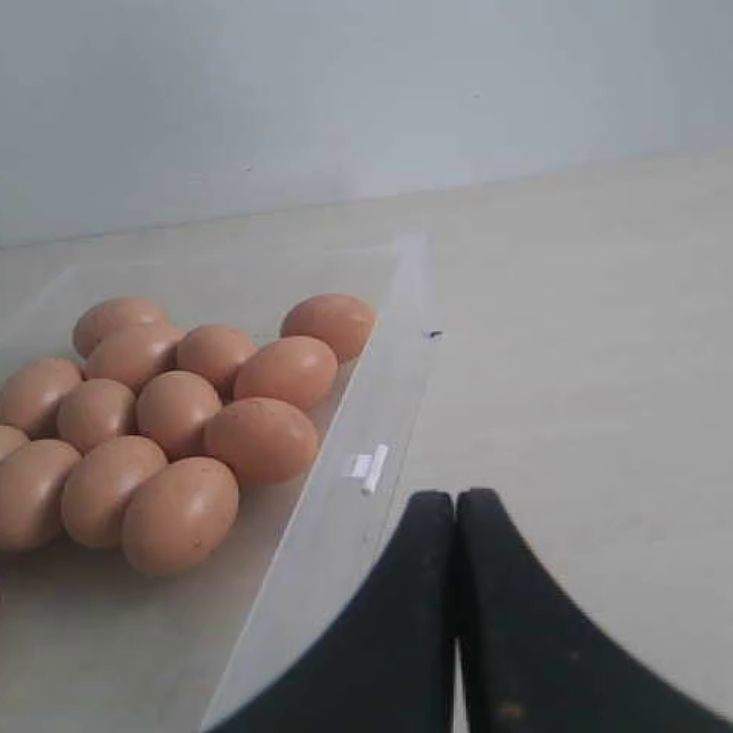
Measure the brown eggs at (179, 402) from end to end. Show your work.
Physical size ~ 4.3 cm
Edges: (160, 446), (193, 372)
Size in the image = sqrt((193 - 160)**2 + (446 - 372)**2) = 81 px
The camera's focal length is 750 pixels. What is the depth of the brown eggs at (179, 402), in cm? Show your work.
Depth = focal length * physical size / size in the image = 750 * 4.3 / 81 = 39.8 cm
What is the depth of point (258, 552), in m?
0.356
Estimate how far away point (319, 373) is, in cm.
40.6
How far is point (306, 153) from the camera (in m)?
0.674
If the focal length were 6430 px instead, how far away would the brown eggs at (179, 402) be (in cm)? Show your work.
Depth = focal length * physical size / size in the image = 6430 * 4.3 / 81 = 341.3 cm
